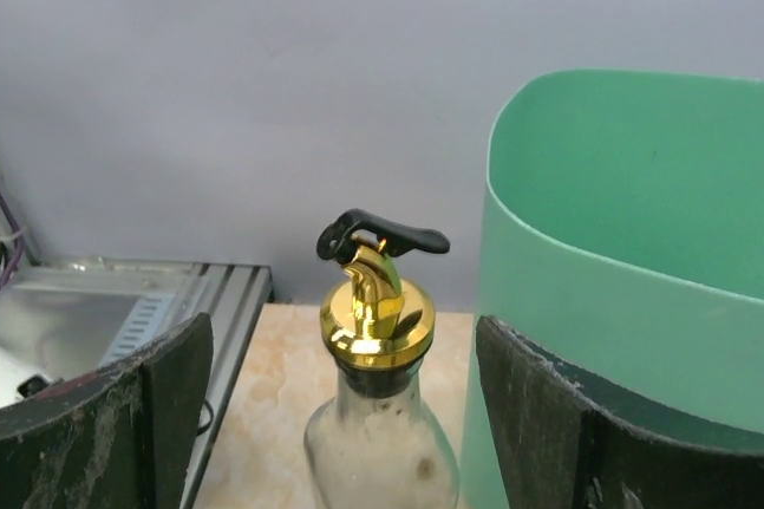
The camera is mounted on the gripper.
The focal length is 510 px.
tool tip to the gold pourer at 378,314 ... 1 centimeter
